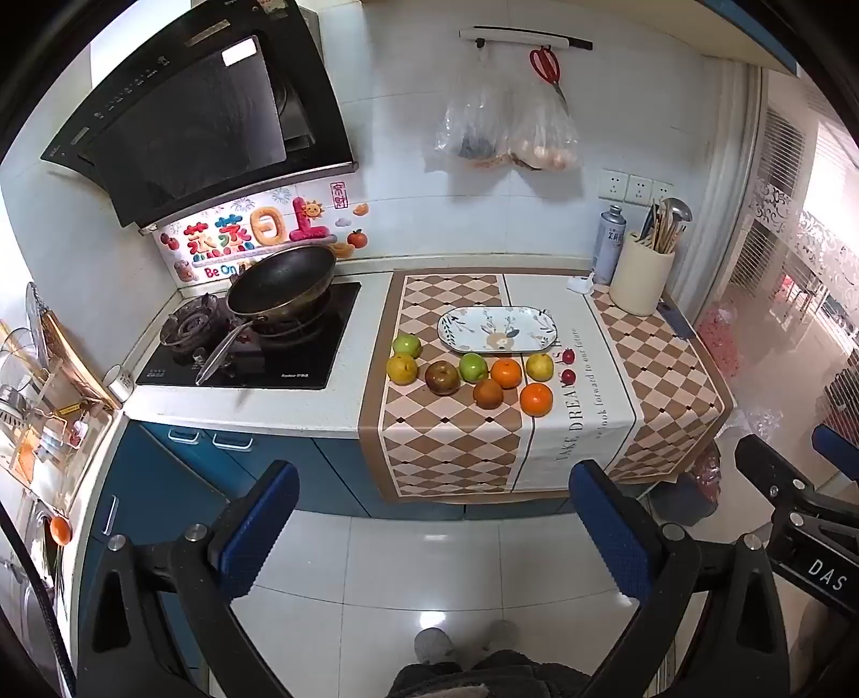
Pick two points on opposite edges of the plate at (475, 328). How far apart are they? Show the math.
Physical size ≈ 28.1 cm
Edges: (437, 328), (556, 331)
Apparent size = √((556 − 437)² + (331 − 328)²) = 119 px
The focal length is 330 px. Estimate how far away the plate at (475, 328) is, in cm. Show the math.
Distance from the camera = focal length × physical size / apparent size = 330 × 28.1 / 119 = 77.9 cm
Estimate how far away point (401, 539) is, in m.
1.152
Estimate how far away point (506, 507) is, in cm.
102.1
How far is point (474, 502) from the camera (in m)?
0.835
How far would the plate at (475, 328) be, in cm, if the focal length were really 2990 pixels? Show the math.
Distance from the camera = focal length × physical size / apparent size = 2990 × 28.1 / 119 = 706.0 cm
